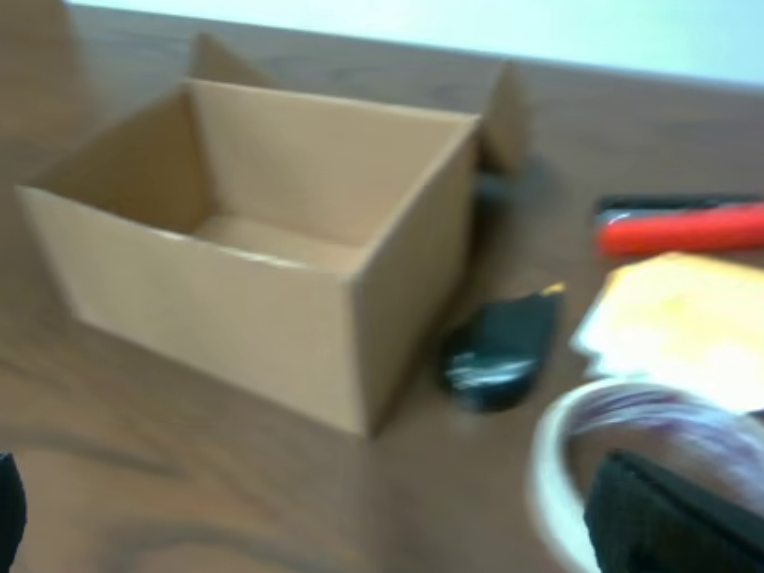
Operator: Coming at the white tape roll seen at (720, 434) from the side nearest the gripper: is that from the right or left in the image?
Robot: left
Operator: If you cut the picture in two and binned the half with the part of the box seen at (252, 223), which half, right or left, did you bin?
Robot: left
